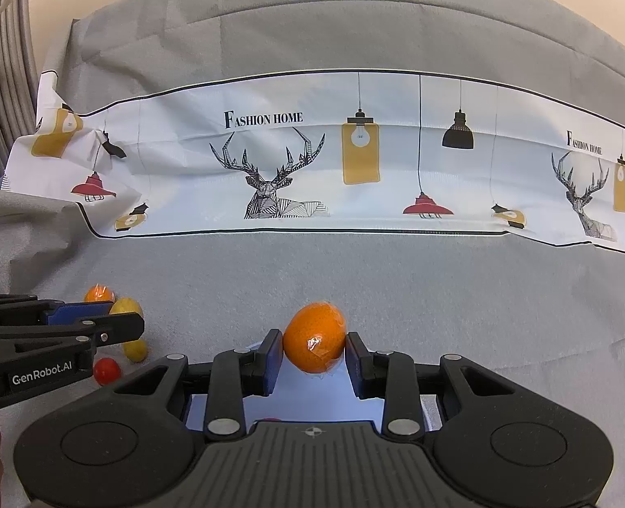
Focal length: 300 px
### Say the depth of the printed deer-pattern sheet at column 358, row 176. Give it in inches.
19.5 inches

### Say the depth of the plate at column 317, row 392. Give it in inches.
9.7 inches

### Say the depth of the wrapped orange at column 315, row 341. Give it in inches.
5.2 inches

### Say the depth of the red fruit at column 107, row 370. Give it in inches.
9.3 inches

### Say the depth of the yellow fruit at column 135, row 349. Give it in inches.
10.3 inches

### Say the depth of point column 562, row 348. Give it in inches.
10.0 inches

